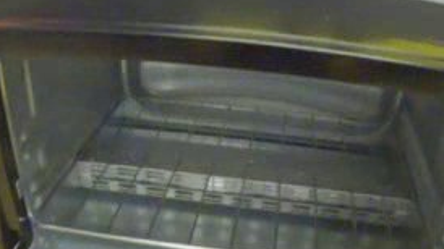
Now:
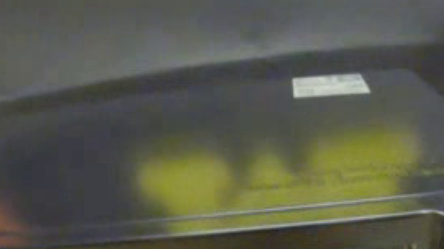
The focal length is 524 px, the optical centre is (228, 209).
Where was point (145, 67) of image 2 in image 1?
out of view
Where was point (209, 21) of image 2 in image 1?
out of view
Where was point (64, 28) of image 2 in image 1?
out of view
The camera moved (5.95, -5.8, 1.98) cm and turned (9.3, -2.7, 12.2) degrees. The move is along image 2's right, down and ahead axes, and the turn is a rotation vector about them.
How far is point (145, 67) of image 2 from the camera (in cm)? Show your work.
In image 1: out of view, so can't triangulate
Estimated depth ~ 56.3 cm
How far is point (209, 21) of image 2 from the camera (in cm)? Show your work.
In image 1: out of view, so can't triangulate
Estimated depth ~ 54.0 cm
